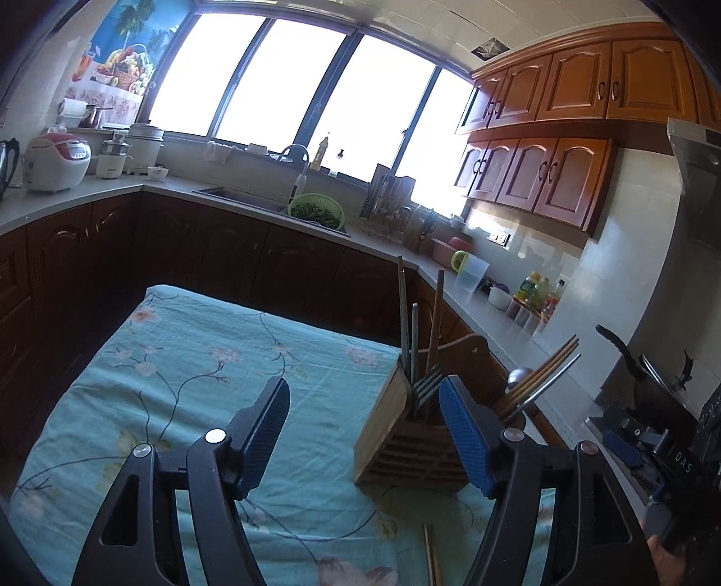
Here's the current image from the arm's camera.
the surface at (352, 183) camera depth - 1.715 metres
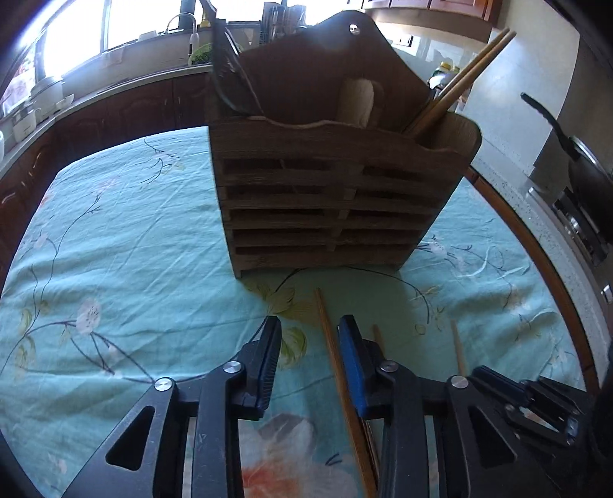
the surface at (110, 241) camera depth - 0.166 metres
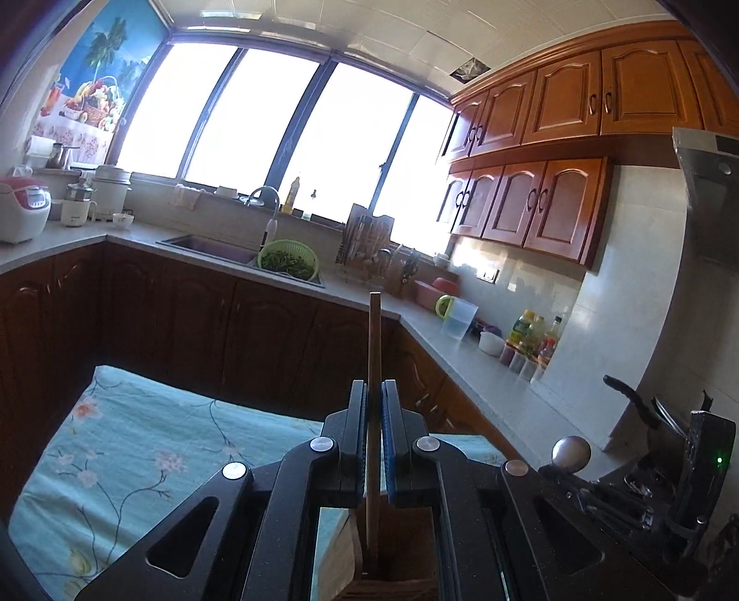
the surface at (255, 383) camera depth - 1.200 metres
